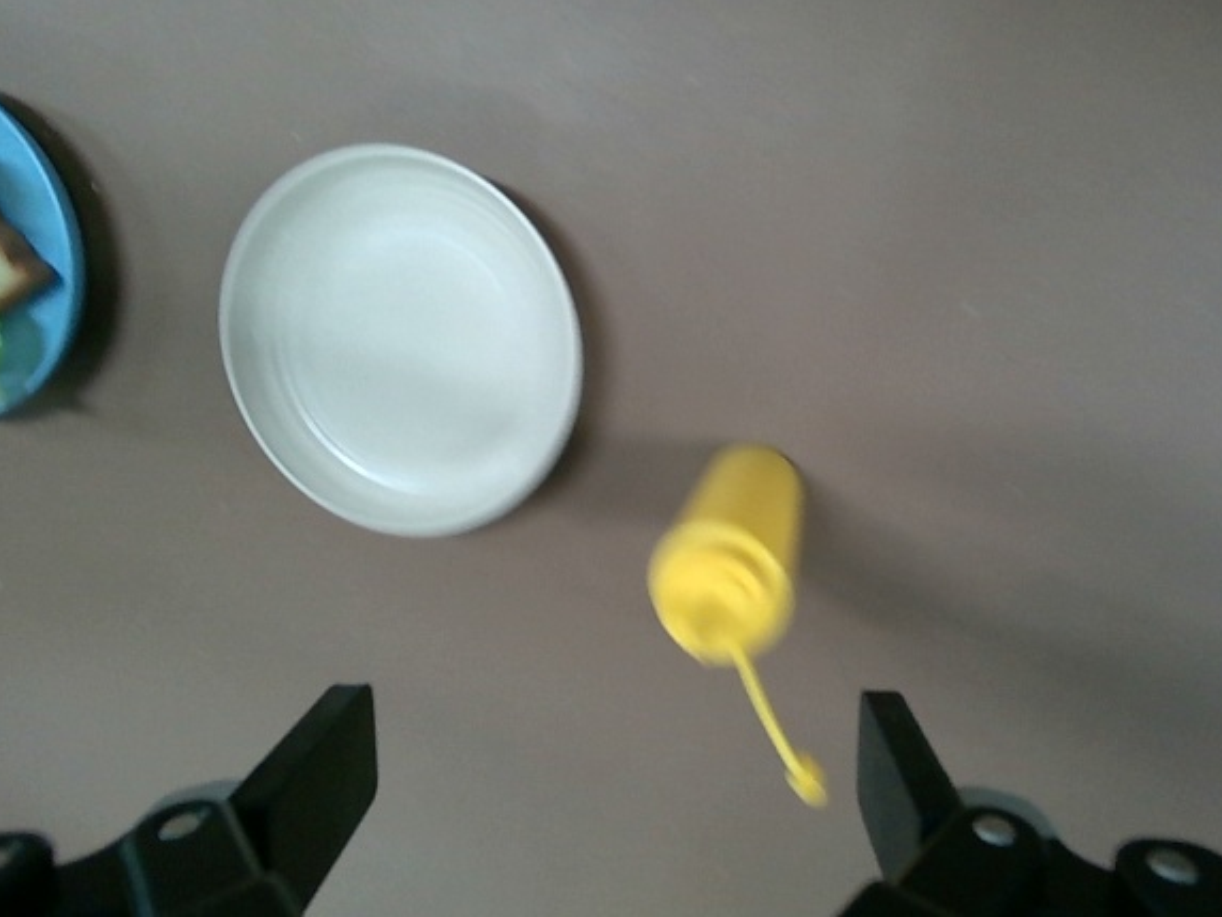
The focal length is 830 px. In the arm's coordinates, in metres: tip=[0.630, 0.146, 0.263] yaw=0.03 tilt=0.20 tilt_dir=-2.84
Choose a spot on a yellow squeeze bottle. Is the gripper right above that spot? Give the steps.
Yellow squeeze bottle: pixel (724, 566)
Where the gripper would land: (729, 488)
Offset right in the image ≈ 0.005 m
Offset up in the image ≈ -0.013 m
Image right, in the arm's axes = (cos(yaw), sin(yaw)) = (cos(0.03), sin(0.03)) = (1.000, 0.030)
Image up, in the arm's axes = (-sin(yaw), cos(yaw)) = (-0.030, 1.000)
Move = offset right · image right + offset up · image up = 0.005 · (1.000, 0.030) + (-0.013) · (-0.030, 1.000) = (0.005, -0.013) m
Target = tip + move = (0.630, 0.146) + (0.005, -0.013) = (0.635, 0.133) m
Length of the move = √(0.005² + (-0.013)²) = 0.014 m
Lined up (within 0.02 m)? 0.014 < 0.02, so yes
